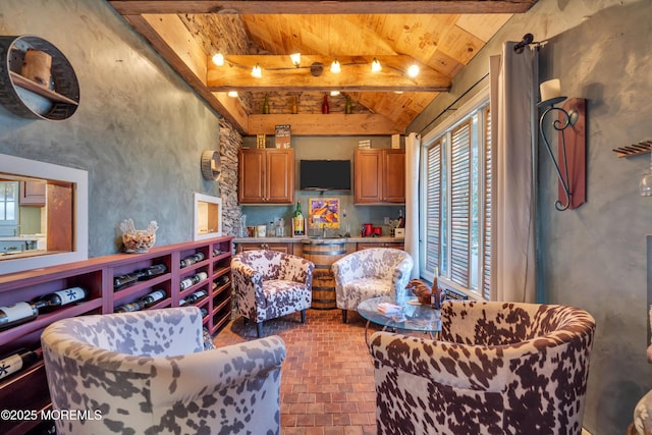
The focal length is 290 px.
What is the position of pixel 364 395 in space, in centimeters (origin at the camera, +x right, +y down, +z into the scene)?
(27, 128, 205)

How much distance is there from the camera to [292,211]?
4.89m

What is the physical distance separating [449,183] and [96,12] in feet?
10.7

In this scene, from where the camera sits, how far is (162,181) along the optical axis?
252cm

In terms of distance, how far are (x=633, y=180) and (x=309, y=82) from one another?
8.68ft

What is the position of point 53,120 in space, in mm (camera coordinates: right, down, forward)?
(-1406, -499, 1472)

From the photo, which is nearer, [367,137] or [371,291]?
[371,291]

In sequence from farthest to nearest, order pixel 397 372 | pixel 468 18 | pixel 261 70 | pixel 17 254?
pixel 261 70 > pixel 468 18 > pixel 17 254 > pixel 397 372

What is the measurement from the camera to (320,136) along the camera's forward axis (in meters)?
4.84

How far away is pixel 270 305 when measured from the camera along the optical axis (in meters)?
3.08

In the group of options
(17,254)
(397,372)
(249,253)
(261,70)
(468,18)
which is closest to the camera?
(397,372)

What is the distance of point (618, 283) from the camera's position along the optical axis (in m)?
1.29

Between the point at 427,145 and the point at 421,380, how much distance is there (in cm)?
337

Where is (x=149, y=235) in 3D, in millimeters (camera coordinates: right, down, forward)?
(-1280, 133, 2064)

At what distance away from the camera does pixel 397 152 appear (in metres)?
4.54

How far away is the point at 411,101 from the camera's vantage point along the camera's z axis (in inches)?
153

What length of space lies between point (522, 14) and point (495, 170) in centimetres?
103

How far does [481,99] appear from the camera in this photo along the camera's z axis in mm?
2342

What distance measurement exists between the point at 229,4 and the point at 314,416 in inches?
107

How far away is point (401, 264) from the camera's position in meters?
3.29

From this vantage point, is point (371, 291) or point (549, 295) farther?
point (371, 291)

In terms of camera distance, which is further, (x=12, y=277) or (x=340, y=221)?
(x=340, y=221)

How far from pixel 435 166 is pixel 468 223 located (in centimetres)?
114
